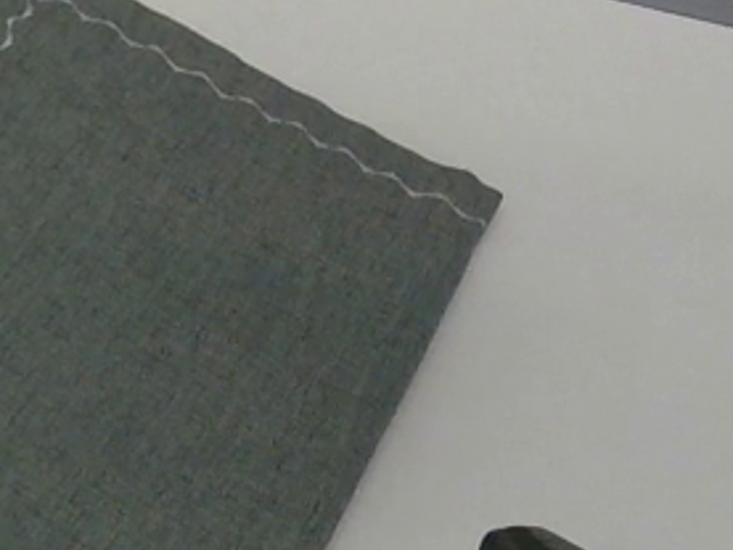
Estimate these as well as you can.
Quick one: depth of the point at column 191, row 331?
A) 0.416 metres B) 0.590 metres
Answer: A
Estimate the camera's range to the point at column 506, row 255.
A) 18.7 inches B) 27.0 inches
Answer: A
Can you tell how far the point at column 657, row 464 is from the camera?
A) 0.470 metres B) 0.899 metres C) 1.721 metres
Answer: A
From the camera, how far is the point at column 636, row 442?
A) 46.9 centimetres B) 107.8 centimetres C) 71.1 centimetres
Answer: A
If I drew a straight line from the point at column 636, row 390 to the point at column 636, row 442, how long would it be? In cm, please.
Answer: 2.4 centimetres
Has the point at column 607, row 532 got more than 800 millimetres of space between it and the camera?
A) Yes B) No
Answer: B
